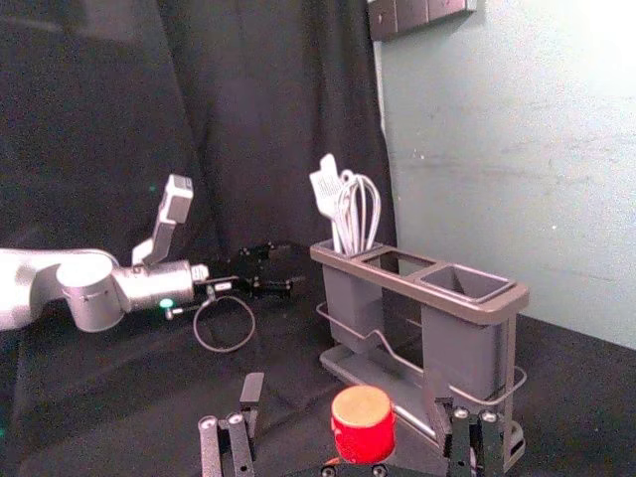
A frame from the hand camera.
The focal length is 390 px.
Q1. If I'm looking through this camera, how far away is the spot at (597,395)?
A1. about 403 millimetres

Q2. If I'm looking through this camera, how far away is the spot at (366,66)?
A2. about 973 millimetres

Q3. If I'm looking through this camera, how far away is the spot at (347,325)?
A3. about 451 millimetres

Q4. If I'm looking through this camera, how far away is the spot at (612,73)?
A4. about 637 millimetres

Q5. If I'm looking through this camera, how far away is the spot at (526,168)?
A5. about 788 millimetres

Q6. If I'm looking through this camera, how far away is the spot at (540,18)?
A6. about 692 millimetres

